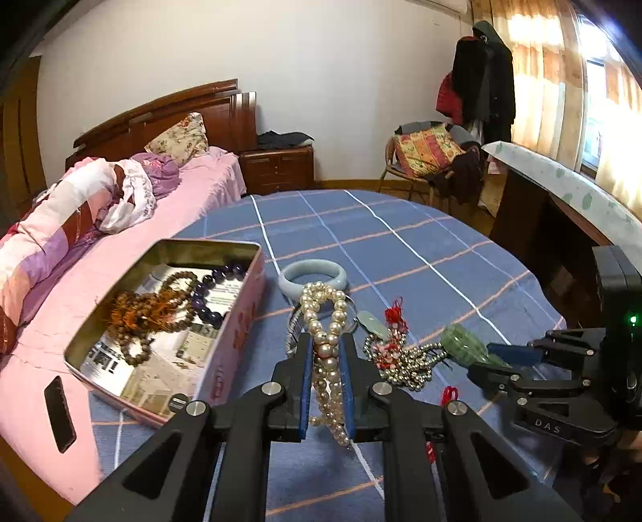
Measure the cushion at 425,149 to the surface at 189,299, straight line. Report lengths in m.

roughly 1.54 meters

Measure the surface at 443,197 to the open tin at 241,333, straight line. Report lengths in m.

roughly 1.35 meters

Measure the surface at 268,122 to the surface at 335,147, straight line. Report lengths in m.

roughly 0.62 meters

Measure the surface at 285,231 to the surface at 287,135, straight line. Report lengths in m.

roughly 1.72 meters

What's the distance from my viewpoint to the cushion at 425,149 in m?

roughly 1.28 meters

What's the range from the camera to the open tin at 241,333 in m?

roughly 0.20 meters

